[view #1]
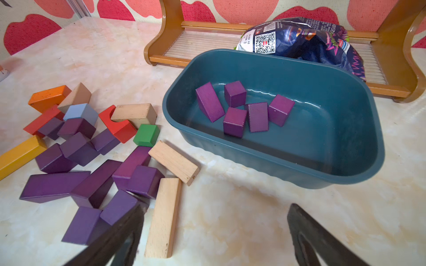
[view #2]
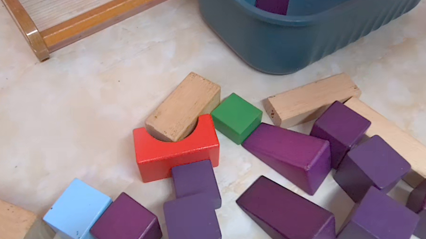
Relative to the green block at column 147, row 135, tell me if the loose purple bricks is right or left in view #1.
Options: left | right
left

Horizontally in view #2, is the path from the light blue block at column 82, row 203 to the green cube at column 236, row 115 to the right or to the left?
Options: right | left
right

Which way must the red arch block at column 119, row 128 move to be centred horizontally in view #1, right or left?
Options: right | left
right

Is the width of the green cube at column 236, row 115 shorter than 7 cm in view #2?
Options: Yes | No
Yes

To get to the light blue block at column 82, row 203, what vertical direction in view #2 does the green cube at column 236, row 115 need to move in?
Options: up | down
down

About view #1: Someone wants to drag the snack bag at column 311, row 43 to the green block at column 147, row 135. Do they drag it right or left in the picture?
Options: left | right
left

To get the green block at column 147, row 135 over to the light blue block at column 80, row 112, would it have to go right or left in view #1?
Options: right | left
left

